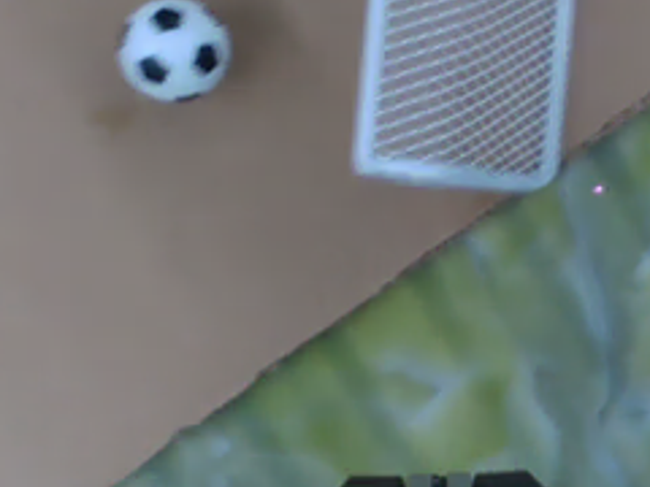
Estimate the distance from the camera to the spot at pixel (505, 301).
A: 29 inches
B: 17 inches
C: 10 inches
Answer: B: 17 inches
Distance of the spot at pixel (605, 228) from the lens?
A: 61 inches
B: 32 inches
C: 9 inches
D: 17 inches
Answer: D: 17 inches
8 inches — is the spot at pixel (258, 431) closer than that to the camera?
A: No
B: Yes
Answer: A: No
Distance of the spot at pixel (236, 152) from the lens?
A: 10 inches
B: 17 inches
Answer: B: 17 inches
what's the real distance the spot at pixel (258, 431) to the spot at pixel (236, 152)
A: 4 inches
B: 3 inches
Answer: A: 4 inches
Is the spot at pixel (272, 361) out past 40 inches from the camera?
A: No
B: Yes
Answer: A: No
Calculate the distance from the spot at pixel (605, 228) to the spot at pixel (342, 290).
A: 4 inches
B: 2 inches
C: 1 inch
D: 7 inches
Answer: A: 4 inches
